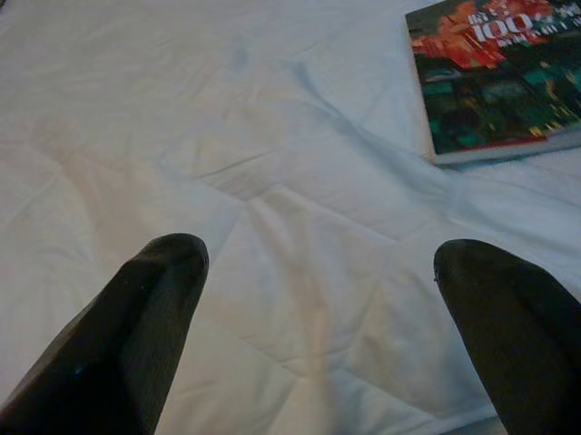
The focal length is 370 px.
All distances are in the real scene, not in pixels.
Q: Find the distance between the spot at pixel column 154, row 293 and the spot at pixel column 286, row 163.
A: 23.9 centimeters.
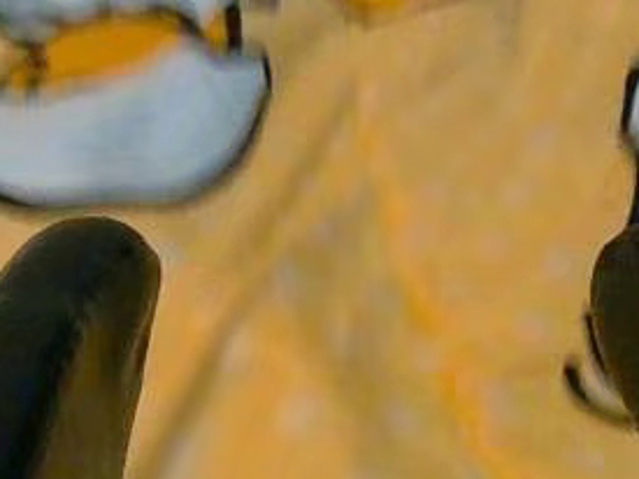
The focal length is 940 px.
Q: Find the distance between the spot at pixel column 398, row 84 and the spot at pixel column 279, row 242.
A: 11.6 centimeters.
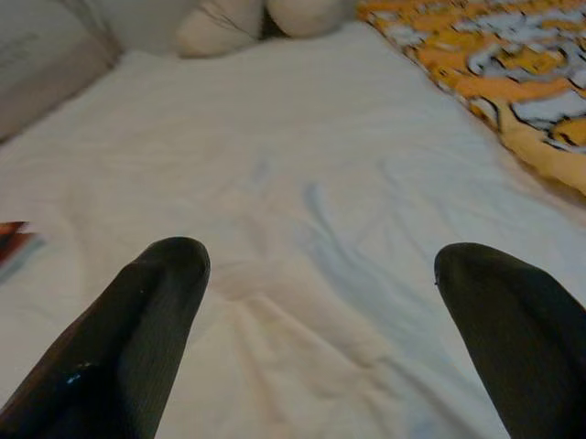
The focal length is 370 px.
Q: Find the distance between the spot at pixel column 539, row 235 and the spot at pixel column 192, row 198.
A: 36.3 centimeters.
